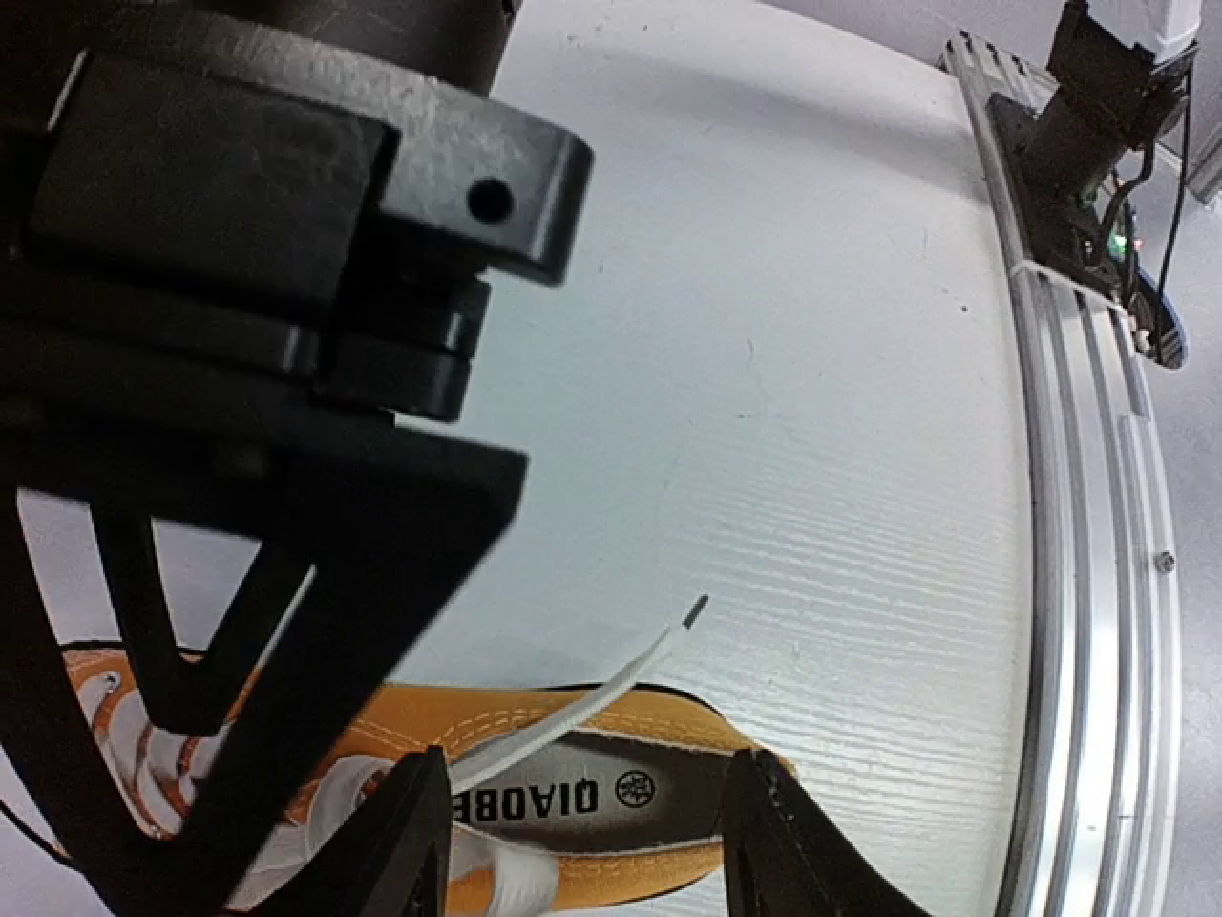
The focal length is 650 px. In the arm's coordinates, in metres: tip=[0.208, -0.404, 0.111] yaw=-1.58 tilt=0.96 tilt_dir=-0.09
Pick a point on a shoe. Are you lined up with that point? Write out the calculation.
Shoe: pixel (587, 788)
Where the gripper would land if lowered vertically: (561, 777)
Offset right in the picture ~ 0.008 m
Offset up in the picture ~ -0.003 m
Picture right, in the arm's axes = (cos(yaw), sin(yaw)) = (cos(-1.58), sin(-1.58)) = (-0.009, -1.000)
Picture up, in the arm's axes = (-sin(yaw), cos(yaw)) = (1.000, -0.009)
Move = offset right * picture right + offset up * picture up = 0.008 * (-0.009, -1.000) + (-0.003) * (1.000, -0.009) = (-0.003, -0.008) m
New position = tip + move = (0.208, -0.404) + (-0.003, -0.008) = (0.205, -0.412) m
Length of the move = sqrt((-0.003)**2 + (-0.008)**2) = 0.009 m
Lined up (within 0.02 m)? 0.009 < 0.02, so yes
